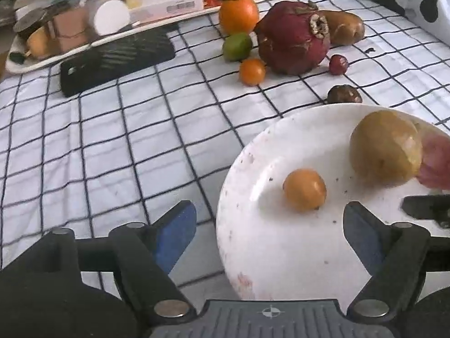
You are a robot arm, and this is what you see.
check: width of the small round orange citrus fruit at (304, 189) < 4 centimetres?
Yep
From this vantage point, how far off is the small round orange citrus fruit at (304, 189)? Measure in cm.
Roughly 22.4 centimetres.
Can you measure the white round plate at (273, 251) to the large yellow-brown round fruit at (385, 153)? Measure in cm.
Roughly 9.8 centimetres in a straight line.
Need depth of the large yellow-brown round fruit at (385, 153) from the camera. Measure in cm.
21.5 centimetres, roughly.
